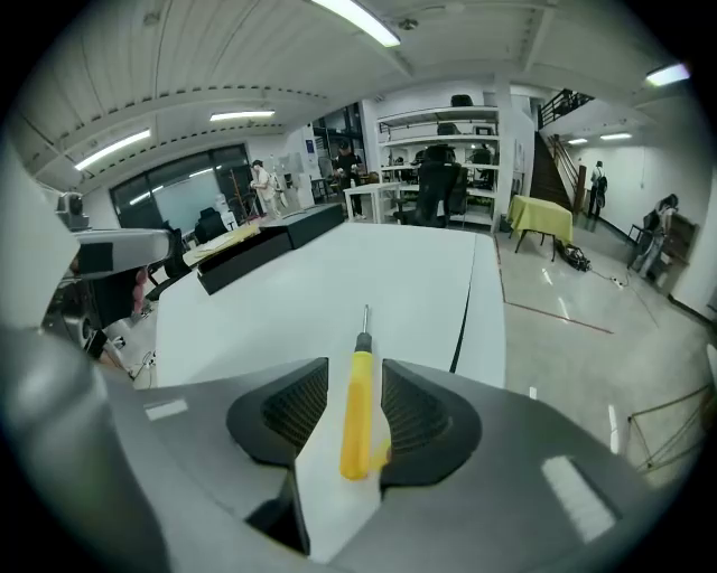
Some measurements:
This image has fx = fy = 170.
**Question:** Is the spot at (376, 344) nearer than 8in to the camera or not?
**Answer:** Yes.

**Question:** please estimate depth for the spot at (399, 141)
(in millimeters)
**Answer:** Approximately 2285mm.

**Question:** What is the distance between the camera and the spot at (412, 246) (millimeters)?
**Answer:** Approximately 344mm.

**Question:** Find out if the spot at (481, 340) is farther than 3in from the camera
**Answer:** Yes.

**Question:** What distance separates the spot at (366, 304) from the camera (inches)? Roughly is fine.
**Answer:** Approximately 8in.

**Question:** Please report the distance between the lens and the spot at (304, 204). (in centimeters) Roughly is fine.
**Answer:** Approximately 479cm.

